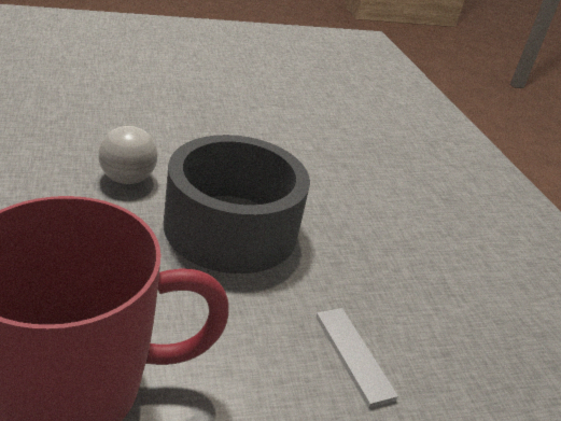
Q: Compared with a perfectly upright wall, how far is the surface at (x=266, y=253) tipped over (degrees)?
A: 0 deg
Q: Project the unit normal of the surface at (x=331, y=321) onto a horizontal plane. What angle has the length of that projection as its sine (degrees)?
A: 0 deg
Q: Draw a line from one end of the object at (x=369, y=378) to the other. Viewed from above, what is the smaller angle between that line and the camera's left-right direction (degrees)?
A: 67 deg
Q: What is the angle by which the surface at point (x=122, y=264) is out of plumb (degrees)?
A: 2 deg
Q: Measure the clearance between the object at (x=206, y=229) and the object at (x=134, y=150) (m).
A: 0.023 m
